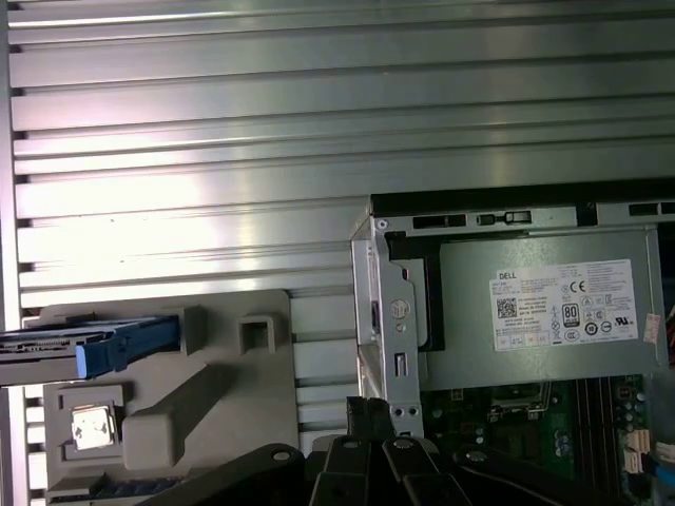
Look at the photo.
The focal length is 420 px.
camera-to-grey holder at pixel column 211, row 369 distance ... 348 mm
depth reading for the surface at column 90, row 226 ... 371 mm
the disk at pixel column 94, row 343/the surface at column 364, row 250 closer to camera ... the disk at pixel column 94, row 343
depth at the surface at column 658, row 361 ... 219 mm
